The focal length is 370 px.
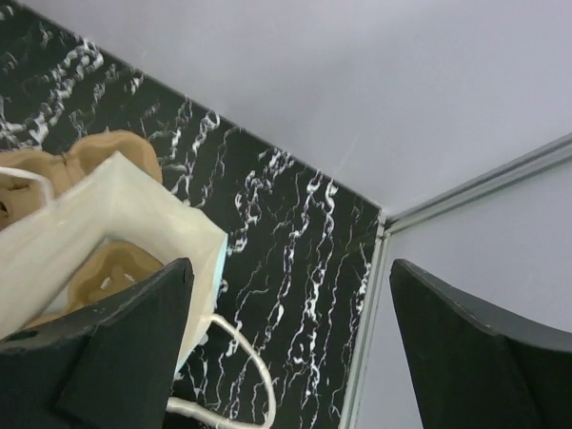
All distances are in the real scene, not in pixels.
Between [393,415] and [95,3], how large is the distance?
75.4 centimetres

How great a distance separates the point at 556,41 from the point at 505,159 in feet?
0.652

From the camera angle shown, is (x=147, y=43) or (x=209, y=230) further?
(x=147, y=43)

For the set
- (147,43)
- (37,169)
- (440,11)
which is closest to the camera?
(440,11)

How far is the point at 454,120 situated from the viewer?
0.528m

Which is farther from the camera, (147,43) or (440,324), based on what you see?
(147,43)

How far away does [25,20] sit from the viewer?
57.0 centimetres

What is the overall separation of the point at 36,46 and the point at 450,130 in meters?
0.632

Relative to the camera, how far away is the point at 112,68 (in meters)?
0.606

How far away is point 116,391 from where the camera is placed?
0.282 feet

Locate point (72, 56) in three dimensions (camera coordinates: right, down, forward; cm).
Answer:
(-33.2, -24.6, 58.4)

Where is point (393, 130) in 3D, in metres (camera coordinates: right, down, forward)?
(0.169, -0.131, 0.581)

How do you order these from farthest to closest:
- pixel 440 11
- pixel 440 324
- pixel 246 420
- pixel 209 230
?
pixel 246 420
pixel 440 11
pixel 209 230
pixel 440 324

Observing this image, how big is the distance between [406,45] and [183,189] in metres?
0.380

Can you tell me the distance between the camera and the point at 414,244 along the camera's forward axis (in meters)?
0.712

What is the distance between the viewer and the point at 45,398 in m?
0.062

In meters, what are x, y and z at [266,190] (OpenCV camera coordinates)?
(-0.033, -0.042, 0.658)

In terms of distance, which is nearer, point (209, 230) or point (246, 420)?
point (209, 230)

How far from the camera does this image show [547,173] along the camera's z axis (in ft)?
1.693

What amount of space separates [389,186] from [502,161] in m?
0.197

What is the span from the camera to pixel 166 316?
0.118m

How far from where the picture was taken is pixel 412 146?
23.54 inches

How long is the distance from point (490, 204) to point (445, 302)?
570 millimetres
